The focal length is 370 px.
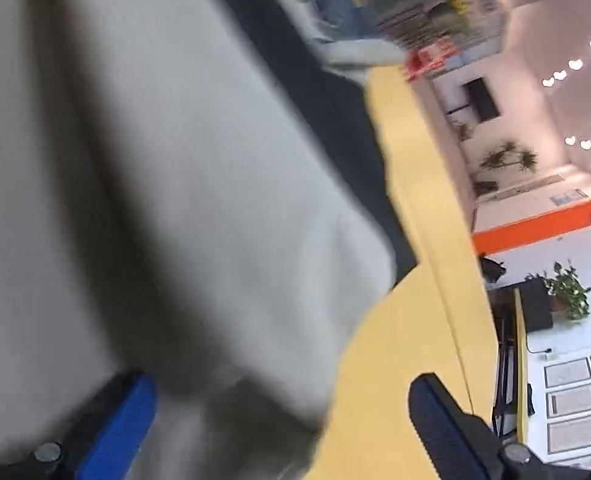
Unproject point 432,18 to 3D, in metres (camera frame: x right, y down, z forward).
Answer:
(1.635, -2.666, 3.651)

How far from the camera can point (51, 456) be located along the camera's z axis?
0.058m

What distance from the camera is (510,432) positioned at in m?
1.365

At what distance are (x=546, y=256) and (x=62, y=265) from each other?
4121 mm

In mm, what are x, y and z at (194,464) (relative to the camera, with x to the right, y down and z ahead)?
(-32, 71, 100)

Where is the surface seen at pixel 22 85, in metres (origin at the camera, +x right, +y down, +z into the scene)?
(-0.085, -0.052, 0.087)

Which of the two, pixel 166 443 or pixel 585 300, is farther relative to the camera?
pixel 585 300

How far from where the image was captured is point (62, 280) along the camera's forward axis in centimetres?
8.7

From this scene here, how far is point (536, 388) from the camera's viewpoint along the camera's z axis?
65.63 inches

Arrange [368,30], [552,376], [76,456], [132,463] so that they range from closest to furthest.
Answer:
[76,456], [132,463], [368,30], [552,376]

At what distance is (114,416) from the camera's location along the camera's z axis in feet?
0.251

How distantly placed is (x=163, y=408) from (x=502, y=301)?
259.1 cm

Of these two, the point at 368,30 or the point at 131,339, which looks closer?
the point at 131,339

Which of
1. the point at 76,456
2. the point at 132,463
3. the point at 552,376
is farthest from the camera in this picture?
the point at 552,376

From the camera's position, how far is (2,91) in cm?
8.1

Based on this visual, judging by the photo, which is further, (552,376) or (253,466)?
(552,376)

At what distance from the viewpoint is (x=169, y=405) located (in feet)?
0.334

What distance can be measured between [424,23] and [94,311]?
4.771m

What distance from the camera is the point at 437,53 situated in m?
4.060

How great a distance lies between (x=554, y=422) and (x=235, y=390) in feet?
6.544

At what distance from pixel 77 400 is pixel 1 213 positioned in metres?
0.054

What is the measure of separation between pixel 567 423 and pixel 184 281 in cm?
201.6

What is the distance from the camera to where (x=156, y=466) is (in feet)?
0.296
